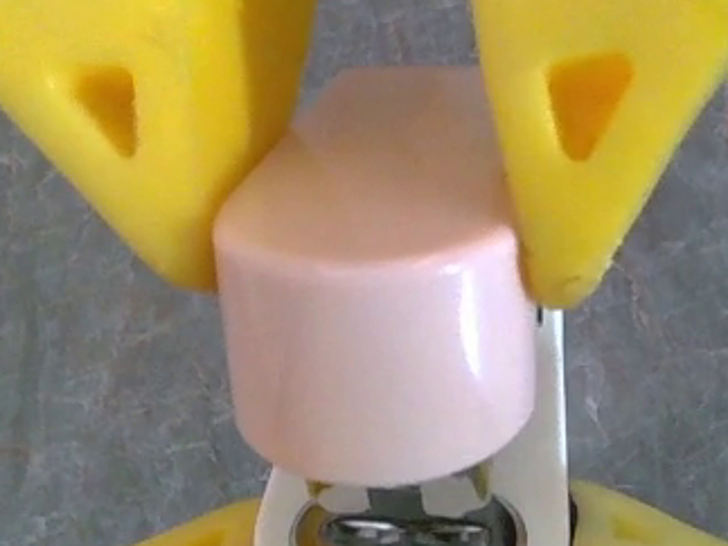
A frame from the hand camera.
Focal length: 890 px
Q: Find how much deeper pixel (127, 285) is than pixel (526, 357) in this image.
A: 24.4 centimeters
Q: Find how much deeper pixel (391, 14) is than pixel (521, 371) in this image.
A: 29.7 centimeters
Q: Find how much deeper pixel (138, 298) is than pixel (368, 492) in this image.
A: 22.9 centimeters
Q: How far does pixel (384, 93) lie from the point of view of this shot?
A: 7.6 centimeters
